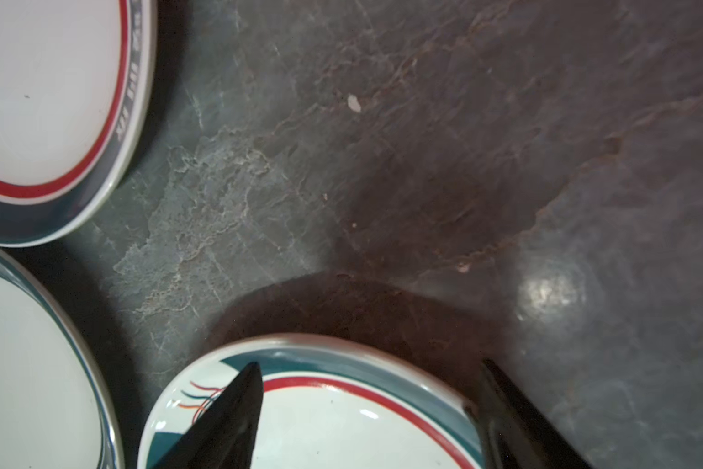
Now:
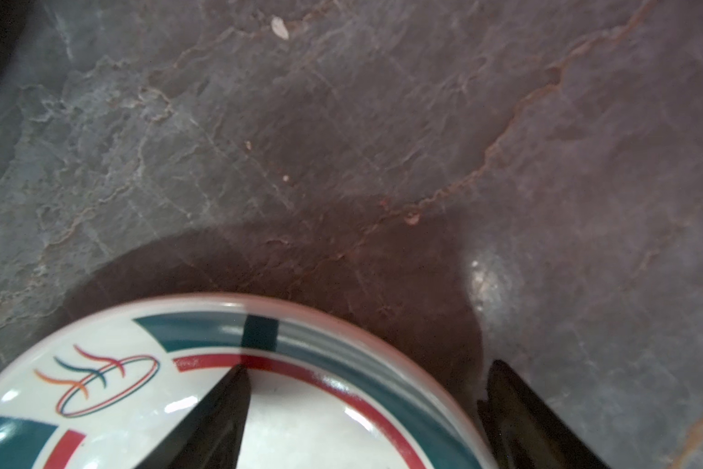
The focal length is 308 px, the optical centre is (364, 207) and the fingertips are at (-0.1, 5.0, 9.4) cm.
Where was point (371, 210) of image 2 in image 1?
[426, 257]
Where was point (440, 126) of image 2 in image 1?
[492, 189]
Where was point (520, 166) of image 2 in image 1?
[573, 229]
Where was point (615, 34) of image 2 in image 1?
[686, 104]
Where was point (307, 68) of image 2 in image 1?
[375, 136]
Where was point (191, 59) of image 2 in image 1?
[285, 128]
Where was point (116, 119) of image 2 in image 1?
[230, 173]
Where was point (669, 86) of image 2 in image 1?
out of view
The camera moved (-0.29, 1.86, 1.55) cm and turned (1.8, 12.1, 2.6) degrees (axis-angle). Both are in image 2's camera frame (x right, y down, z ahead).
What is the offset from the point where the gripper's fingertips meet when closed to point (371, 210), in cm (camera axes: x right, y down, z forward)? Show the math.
In image 1: (426, 257)
Lens distortion: small
With the camera's turn undone = (426, 257) rotated by (-1.8, -12.1, -2.6) degrees = (363, 265)
Disparity in y = 265 − 210 = 55 px
Pixels from centre = 265 − 207 = 58 px
Depth = (focal length × move down − pixels from centre × move ahead) / disparity = (308 × 1.86 − 58 × 1.55) / 55 = (572.88 − 89.9) / 55 = 482.98 / 55 = 8.8 cm
Right of the camera = (x − centre x) × depth / focal length = (371 − 364) × 8.8 / 308 = 0.2 cm
Down from the camera = (y − centre y) × depth / focal length = (210 − 207) × 8.8 / 308 = 0.1 cm
From the fingertips = (right, down, depth) − fingertips = (0.2, 0.1, 8.8) − (-0.1, 5.0, 9.4) = (0.3, -4.9, -0.6) cm
Between the fingers? no
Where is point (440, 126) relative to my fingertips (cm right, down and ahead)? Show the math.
In image 1: (492, 189)
Lens distortion: small
With the camera's turn undone = (492, 189) rotated by (-1.8, -12.1, -2.6) degrees = (420, 196)
Disparity in y = 196 − 126 = 70 px
Pixels from centre = 196 − 207 = -11 px
Depth = (focal length × move down − pixels from centre × move ahead) / disparity = (308 × 1.86 − (-11) × 1.55) / 70 = (572.88 − (-17.05)) / 70 = 589.93 / 70 = 8.4 cm
Right of the camera = (x − centre x) × depth / focal length = (440 − 364) × 8.4 / 308 = 2.1 cm
Down from the camera = (y − centre y) × depth / focal length = (126 − 207) × 8.4 / 308 = -2.2 cm
From the fingertips = (right, down, depth) − fingertips = (2.1, -2.2, 8.4) − (-0.1, 5.0, 9.4) = (2.2, -7.2, -1.0) cm
Between the fingers? no
